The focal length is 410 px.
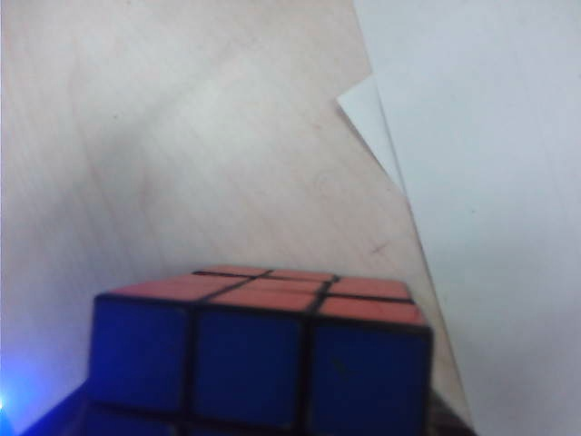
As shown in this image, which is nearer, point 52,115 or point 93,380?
point 93,380

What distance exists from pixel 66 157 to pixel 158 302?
9.6 cm

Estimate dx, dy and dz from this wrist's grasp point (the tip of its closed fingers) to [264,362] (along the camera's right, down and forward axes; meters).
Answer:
(0.004, -0.014, -0.029)

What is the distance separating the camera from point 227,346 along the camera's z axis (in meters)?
0.068

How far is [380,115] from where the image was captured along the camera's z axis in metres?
0.121

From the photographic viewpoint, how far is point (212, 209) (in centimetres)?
13.0

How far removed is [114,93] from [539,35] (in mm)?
130

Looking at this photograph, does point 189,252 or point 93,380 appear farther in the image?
point 189,252

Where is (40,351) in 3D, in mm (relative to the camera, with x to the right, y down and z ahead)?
(-86, 46, 140)

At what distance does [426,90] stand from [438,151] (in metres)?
0.018

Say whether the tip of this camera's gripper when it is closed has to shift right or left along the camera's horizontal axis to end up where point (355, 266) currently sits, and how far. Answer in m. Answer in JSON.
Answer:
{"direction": "right", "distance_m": 0.026}

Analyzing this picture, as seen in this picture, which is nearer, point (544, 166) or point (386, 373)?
point (386, 373)

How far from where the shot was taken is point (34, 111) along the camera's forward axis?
0.144 metres

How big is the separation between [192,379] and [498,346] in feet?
0.279

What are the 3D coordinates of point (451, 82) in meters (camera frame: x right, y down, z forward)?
(0.044, -0.038, 0.117)

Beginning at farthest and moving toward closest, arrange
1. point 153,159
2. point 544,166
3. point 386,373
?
1. point 153,159
2. point 544,166
3. point 386,373

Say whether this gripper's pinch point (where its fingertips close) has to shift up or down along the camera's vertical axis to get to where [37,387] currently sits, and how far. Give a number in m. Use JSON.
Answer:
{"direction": "down", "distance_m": 0.021}

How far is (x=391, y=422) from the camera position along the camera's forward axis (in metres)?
0.064

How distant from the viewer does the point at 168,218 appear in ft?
0.436

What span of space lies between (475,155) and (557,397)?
0.223 feet

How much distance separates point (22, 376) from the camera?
14.1cm

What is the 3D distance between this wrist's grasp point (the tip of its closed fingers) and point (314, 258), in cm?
4.0

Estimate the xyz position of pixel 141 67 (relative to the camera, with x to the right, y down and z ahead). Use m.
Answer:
(-0.051, -0.049, 0.137)

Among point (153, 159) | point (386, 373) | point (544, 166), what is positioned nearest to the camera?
point (386, 373)

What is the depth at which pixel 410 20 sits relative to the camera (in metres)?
0.120

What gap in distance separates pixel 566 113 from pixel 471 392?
0.080 m

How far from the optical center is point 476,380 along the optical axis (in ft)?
0.373
